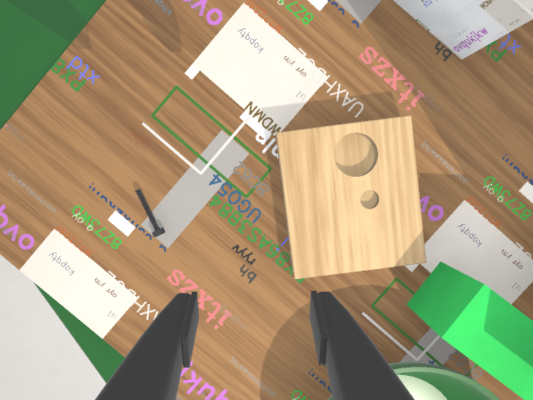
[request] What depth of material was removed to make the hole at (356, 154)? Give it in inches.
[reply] 0.3in
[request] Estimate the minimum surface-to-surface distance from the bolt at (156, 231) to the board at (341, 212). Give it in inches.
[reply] 2.9in
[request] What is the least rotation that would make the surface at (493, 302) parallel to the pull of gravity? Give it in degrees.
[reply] 90 degrees
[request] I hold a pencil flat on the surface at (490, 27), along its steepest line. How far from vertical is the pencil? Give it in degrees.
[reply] 0 degrees
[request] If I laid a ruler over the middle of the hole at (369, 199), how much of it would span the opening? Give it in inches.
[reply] 0.4in
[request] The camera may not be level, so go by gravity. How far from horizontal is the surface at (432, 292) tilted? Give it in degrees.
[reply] 90 degrees
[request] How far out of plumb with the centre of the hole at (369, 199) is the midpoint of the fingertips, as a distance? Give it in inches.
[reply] 2.7in
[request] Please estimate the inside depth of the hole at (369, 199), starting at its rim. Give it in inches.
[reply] 0.2in
